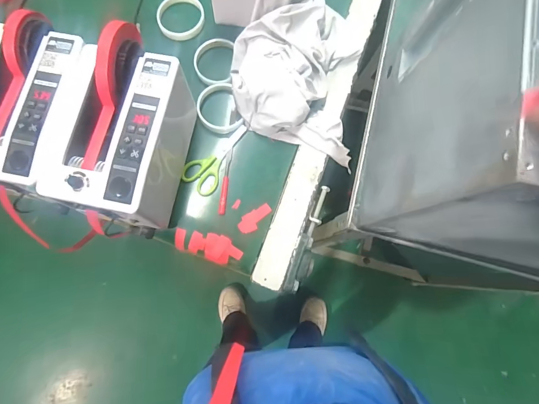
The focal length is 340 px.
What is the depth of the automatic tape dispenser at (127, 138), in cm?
48.7
